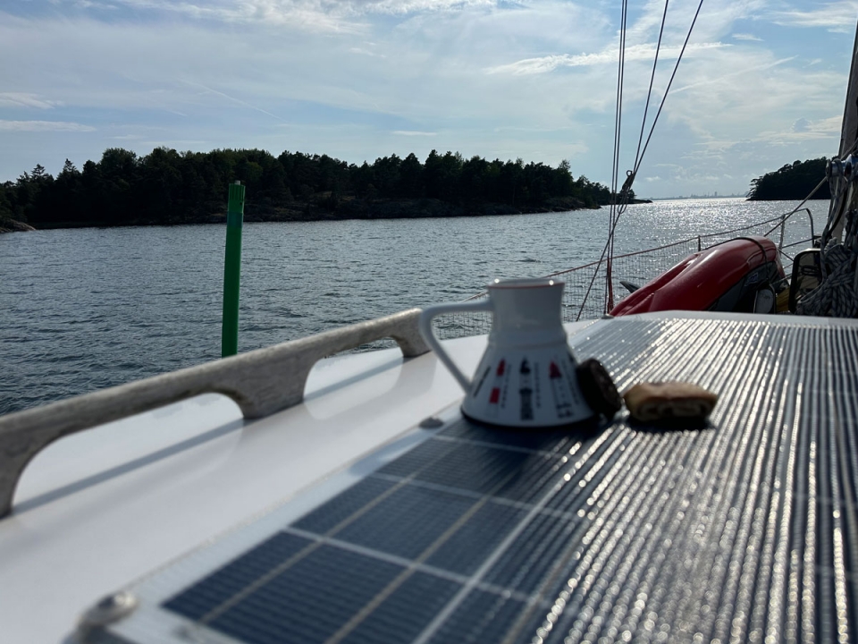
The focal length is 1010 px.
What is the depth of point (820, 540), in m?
0.632
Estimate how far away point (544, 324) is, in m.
0.806
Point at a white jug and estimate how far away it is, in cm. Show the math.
Location: (518, 359)
Edges: (488, 287), (547, 427)
Size in the image = sqrt((547 - 488)**2 + (427 - 287)**2) = 152 px
Physical size ~ 12.1 cm
Distance = focal length * physical size / size in the image = 1010 * 12.1 / 152 = 80.4 cm
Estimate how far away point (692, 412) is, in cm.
81.7
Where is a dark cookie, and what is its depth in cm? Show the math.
Location: (599, 388)
Edges: (584, 361), (613, 416)
Size in the image = sqrt((613 - 584)**2 + (416 - 361)**2) = 62 px
Physical size ~ 5.0 cm
Distance = focal length * physical size / size in the image = 1010 * 5.0 / 62 = 81.5 cm
